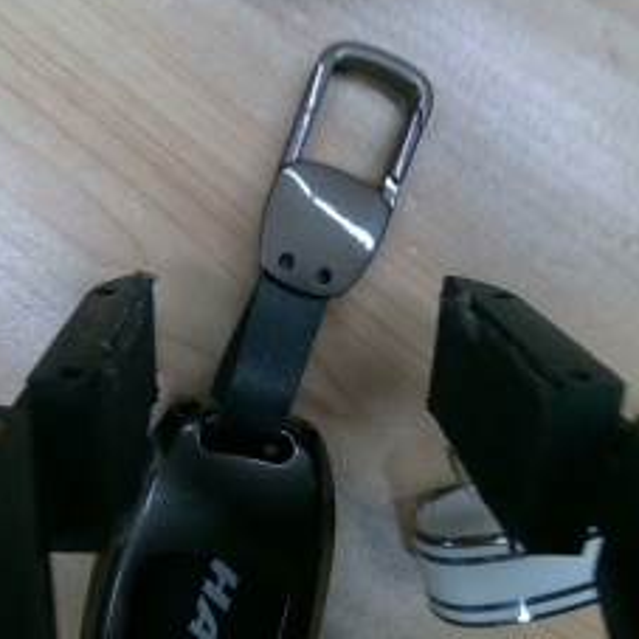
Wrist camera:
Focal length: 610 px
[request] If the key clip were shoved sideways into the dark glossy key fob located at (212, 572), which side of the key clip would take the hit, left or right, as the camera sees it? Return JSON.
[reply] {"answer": "left"}
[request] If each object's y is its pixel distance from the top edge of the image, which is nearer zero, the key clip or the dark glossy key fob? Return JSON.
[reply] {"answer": "the key clip"}
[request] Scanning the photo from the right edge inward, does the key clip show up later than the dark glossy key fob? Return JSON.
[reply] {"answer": "no"}
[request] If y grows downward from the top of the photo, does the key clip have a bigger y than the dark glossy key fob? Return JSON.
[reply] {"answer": "no"}
